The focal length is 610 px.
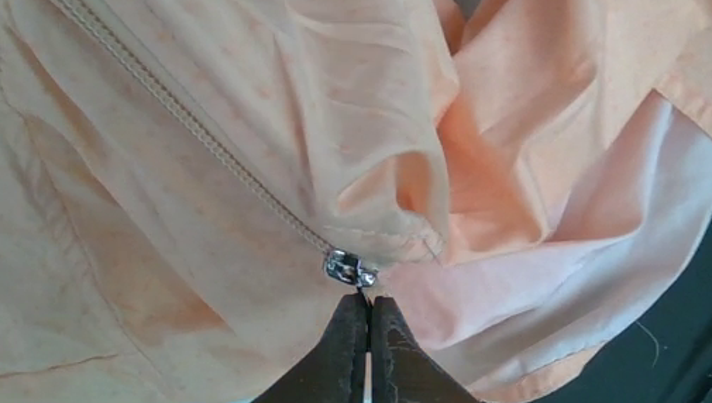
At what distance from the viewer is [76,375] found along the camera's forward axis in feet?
0.71

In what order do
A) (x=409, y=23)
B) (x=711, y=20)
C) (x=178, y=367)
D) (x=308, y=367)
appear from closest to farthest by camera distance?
1. (x=308, y=367)
2. (x=409, y=23)
3. (x=711, y=20)
4. (x=178, y=367)

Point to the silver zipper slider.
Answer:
(348, 269)

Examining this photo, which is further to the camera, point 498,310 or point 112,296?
point 112,296

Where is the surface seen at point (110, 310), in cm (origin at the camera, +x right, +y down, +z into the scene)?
(-8.7, 3.9, 21.5)

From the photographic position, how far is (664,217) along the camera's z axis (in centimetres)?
20.6

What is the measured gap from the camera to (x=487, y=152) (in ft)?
0.55

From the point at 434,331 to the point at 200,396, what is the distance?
88mm

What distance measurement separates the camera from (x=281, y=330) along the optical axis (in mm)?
205

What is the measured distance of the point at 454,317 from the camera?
0.19 meters

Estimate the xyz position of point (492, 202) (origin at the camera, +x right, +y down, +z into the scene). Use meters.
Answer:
(0.039, 0.000, 0.173)

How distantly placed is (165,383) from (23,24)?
13.3cm

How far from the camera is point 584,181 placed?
20.5 centimetres

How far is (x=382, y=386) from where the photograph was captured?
90 millimetres

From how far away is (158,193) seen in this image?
8.16 inches

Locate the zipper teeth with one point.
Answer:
[144, 81]

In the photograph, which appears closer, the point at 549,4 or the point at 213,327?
the point at 549,4

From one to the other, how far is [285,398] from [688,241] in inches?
6.74

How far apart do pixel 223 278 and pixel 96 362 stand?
0.06m
